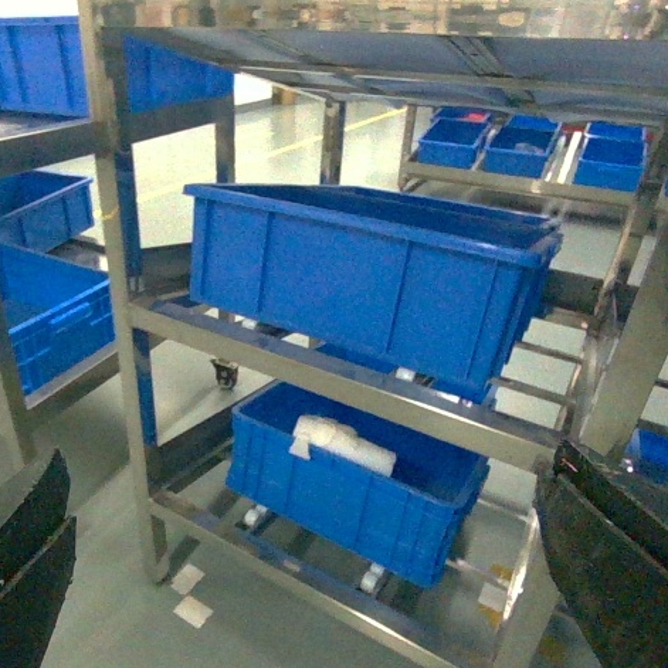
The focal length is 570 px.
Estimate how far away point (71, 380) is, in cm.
119.9
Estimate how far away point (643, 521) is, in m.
0.078
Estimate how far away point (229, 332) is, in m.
0.795
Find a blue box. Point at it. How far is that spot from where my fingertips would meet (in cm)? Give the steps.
Where the fingertips would meet: pixel (307, 471), depth: about 10.0 cm
Blue box: pixel (399, 519), depth: about 91.0 cm
Ahead = object depth - fingertip depth = 91.0 - 10.0 = 81.0 cm
Right of the fingertips: about 21.8 cm
Down from the fingertips: about 26.2 cm
Total distance = sqrt(ahead^2 + right^2 + down^2) = sqrt(81.0^2 + 21.8^2 + 26.2^2) = 87.9 cm
